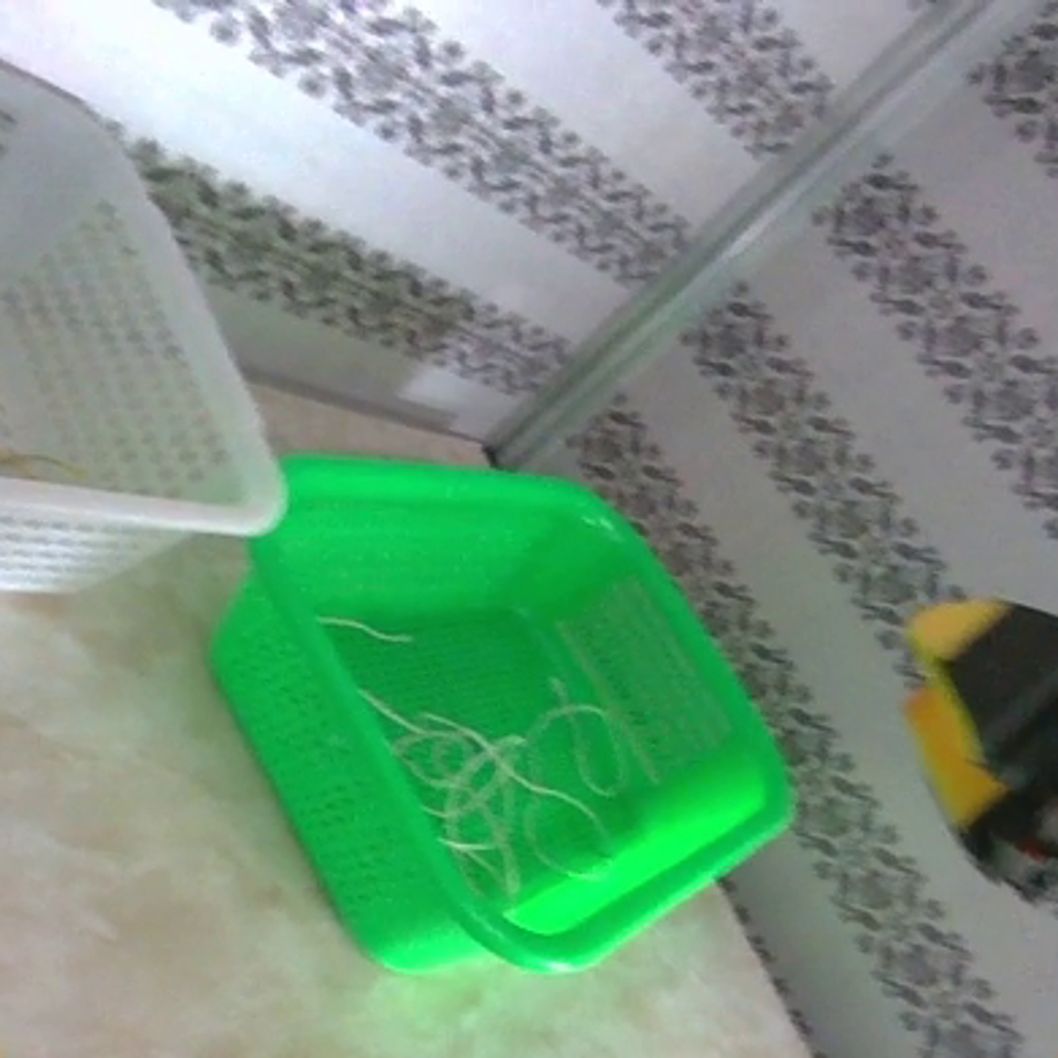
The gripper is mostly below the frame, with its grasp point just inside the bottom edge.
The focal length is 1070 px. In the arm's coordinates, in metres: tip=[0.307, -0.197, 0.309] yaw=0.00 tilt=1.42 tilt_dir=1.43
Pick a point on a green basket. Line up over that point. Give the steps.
Green basket: pixel (307, 718)
Spot straight below the gripper: below the picture
Error right in the picture ≈ 0.080 m
Error up in the picture ≈ 0.293 m
Picture right, in the arm's axes = (cos(yaw), sin(yaw)) = (cos(0.00), sin(0.00)) = (1.000, 0.000)
Picture up, in the arm's axes = (-sin(yaw), cos(yaw)) = (0.000, 1.000)
Move = error right × picture right + error up × picture up = 0.080 × (1.000, 0.000) + 0.293 × (0.000, 1.000) = (0.080, 0.293) m
Target = tip + move = (0.307, -0.197) + (0.080, 0.293) = (0.387, 0.096) m
Length of the move = √(0.080² + 0.293²) = 0.304 m
Lined up before the move (within 0.02 m)? 0.304 ≥ 0.02, so no
